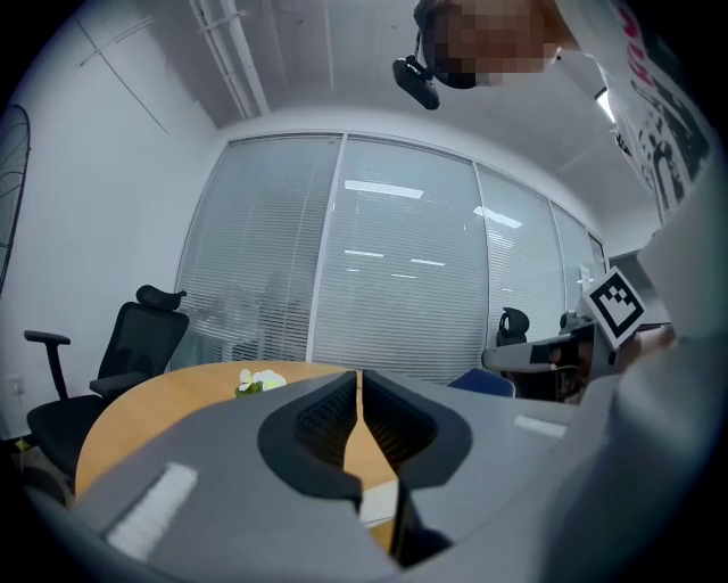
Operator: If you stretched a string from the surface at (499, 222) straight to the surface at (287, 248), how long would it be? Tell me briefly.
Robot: They're about 158.3 cm apart.
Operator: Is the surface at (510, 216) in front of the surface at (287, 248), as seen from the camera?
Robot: No.
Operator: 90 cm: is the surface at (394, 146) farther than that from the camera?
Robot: Yes.
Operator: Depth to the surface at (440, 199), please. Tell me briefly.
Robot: Its depth is about 107.5 cm.
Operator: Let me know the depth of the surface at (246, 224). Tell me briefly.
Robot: 96.3 cm.
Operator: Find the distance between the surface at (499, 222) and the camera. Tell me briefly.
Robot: Somewhere near 109.2 cm.
